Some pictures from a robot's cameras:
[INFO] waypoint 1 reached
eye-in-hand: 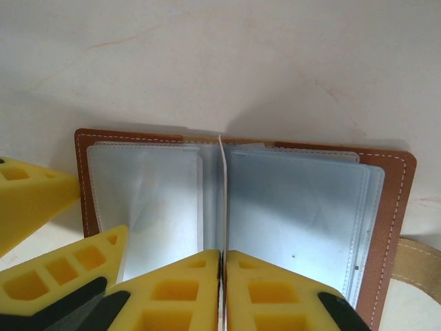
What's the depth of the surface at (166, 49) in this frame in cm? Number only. 12.4
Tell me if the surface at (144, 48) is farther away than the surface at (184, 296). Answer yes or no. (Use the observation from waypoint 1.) Yes.
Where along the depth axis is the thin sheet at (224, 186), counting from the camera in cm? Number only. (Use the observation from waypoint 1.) 13.1
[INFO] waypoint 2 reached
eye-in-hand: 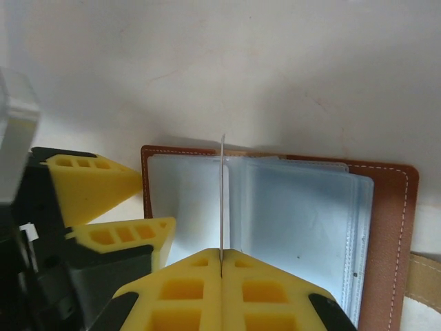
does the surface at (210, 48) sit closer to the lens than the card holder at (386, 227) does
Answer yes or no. No.
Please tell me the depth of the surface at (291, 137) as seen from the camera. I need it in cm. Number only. 14.3
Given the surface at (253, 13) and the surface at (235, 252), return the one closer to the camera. surface at (235, 252)
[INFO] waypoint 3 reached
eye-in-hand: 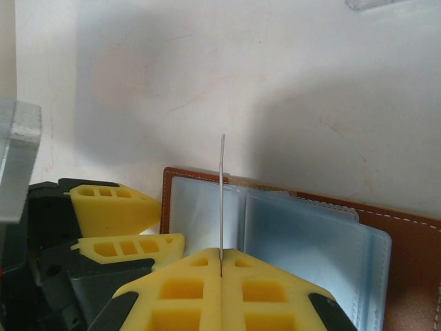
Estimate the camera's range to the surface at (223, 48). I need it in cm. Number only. 15.2
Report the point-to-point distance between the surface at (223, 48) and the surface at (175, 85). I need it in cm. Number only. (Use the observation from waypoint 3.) 4.5
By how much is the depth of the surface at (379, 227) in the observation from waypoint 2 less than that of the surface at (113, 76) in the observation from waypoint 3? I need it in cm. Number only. 11.4
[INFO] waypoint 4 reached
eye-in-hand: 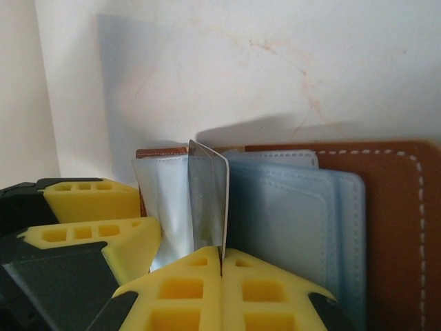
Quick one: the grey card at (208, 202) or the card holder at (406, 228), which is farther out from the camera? grey card
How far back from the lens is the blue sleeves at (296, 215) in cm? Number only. 7.6
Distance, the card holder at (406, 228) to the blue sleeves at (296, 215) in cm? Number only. 2.6
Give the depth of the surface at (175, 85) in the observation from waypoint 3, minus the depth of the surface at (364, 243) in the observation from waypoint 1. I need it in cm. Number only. 5.7
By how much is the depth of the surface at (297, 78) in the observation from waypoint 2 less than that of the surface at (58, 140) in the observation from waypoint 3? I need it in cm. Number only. 21.4
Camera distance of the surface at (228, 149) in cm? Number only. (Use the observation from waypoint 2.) 16.4
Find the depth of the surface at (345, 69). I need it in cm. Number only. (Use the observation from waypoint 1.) 11.2
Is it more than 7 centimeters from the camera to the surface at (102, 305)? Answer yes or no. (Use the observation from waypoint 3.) Yes.
